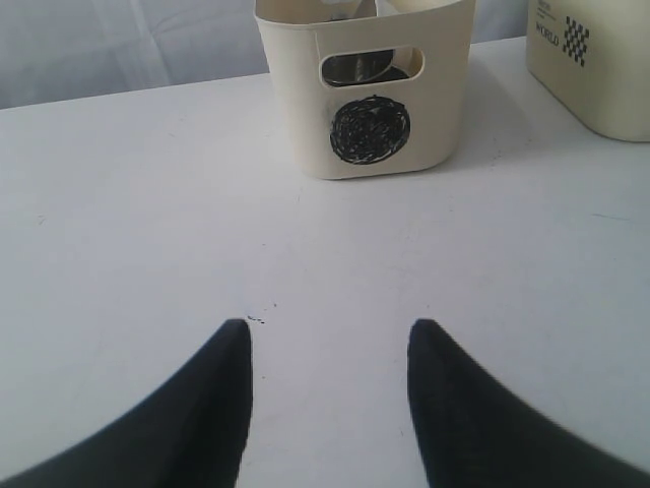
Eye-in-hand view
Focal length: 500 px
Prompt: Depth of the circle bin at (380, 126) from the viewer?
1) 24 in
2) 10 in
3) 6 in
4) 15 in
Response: 4

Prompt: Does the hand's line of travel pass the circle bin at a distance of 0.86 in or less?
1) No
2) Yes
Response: 1

